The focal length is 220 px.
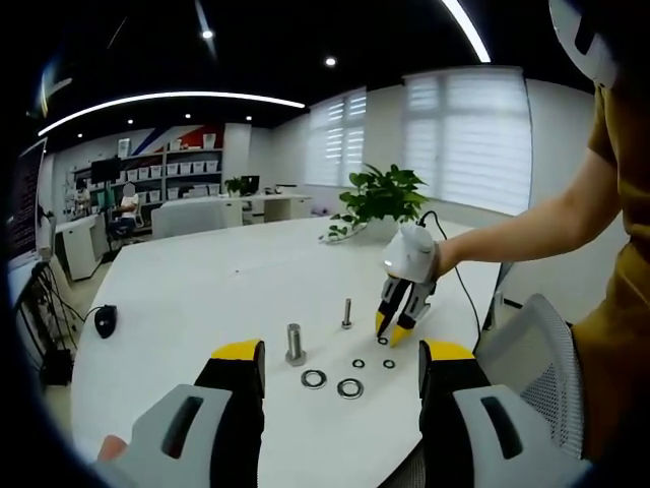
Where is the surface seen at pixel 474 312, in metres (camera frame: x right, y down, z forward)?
(0.336, 0.153, 0.426)

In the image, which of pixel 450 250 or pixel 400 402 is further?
pixel 450 250

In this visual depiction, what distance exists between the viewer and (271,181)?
537.6 centimetres

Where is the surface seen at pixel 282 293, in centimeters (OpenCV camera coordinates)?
(-12.8, 10.5, 49.5)

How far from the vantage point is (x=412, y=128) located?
2.44 metres

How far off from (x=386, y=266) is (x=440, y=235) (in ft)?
3.52

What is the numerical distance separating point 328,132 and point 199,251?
3.76m

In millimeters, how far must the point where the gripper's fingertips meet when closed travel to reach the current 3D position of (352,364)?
215

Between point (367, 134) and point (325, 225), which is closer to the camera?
point (325, 225)

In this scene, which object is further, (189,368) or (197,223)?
(197,223)

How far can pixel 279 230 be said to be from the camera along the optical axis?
1124 mm

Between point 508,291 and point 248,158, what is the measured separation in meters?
5.79

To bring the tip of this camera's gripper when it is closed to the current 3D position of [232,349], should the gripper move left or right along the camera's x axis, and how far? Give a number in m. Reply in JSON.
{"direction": "left", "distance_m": 0.055}

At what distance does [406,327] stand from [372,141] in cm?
321.7

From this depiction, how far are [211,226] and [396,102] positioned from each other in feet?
9.69

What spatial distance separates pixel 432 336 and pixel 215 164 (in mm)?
5281

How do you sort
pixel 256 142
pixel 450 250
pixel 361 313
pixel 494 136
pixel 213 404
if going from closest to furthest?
1. pixel 213 404
2. pixel 450 250
3. pixel 361 313
4. pixel 494 136
5. pixel 256 142

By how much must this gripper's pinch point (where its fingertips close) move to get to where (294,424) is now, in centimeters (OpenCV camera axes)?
(-5.3, 14.8, 7.1)

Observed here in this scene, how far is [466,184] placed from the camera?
6.805 feet

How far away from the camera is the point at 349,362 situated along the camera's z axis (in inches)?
11.75

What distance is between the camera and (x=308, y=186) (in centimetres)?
424.8

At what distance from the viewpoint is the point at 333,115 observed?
11.614 ft

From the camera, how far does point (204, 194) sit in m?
3.89

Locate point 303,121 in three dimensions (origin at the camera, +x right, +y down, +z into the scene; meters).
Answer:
(-0.752, -2.902, 4.224)

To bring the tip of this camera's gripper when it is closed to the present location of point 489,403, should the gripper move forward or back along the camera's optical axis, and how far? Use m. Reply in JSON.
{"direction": "back", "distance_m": 0.070}

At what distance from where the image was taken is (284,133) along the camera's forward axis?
4801 mm

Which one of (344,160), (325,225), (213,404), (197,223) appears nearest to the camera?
(213,404)
